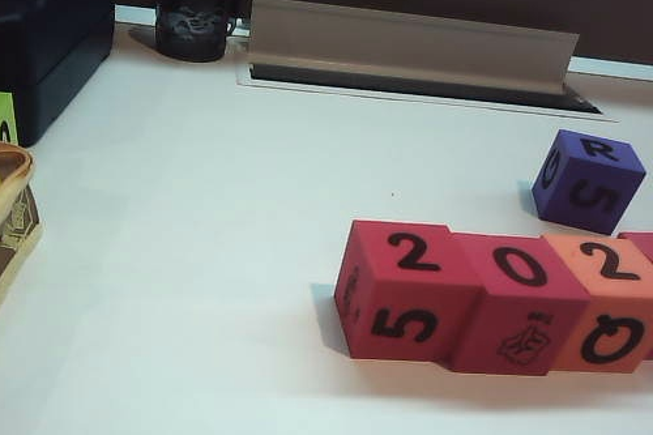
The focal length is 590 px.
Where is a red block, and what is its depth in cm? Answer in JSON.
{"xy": [408, 284], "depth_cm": 26.7}
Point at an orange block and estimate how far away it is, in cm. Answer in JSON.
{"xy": [610, 341], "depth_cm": 29.4}
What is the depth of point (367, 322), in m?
0.28
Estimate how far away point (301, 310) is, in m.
0.32
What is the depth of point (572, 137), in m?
0.43
